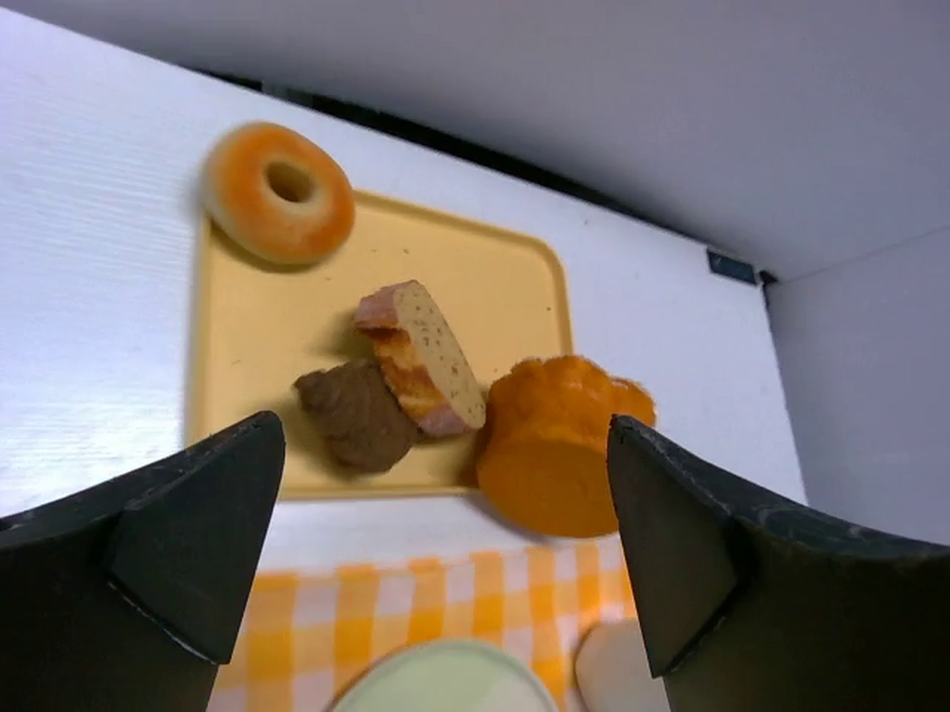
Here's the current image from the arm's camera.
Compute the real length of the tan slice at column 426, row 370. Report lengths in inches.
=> It's about 4.2 inches long.
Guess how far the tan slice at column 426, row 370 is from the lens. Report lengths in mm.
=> Its depth is about 359 millimetres.
